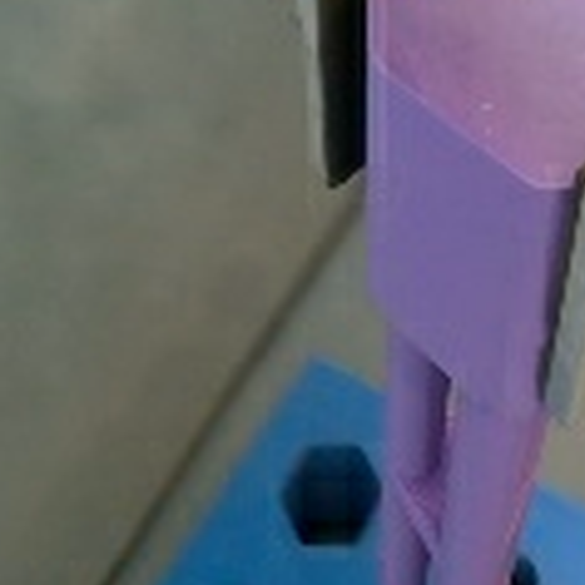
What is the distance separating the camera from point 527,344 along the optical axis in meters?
0.143

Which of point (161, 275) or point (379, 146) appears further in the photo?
point (161, 275)

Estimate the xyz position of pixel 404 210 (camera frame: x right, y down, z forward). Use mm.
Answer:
(22, -12, 155)

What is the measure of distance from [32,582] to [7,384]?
65 mm

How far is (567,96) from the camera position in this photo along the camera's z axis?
0.448 feet

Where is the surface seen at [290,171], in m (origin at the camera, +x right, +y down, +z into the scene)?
(0.000, -0.052, 0.468)

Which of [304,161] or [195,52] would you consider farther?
[304,161]

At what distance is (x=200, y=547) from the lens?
0.315 m

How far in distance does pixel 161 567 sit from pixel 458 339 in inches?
9.87

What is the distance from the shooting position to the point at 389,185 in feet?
0.510

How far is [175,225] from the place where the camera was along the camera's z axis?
0.418 meters

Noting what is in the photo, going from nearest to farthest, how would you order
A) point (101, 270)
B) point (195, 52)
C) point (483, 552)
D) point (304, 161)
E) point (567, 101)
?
1. point (567, 101)
2. point (483, 552)
3. point (101, 270)
4. point (195, 52)
5. point (304, 161)

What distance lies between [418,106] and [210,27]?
0.331 metres

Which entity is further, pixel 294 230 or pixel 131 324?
pixel 294 230

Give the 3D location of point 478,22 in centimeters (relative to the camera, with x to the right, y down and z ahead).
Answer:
(3.6, -3.9, 14.9)

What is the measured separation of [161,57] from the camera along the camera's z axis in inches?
17.03

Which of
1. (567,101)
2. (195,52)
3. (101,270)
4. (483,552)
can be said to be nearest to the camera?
(567,101)

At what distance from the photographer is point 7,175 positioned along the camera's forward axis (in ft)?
1.227

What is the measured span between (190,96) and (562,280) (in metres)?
0.329

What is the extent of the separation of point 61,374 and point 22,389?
18mm

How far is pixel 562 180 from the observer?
126 millimetres

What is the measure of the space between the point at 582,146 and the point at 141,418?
0.293m

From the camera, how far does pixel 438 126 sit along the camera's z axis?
0.455 feet
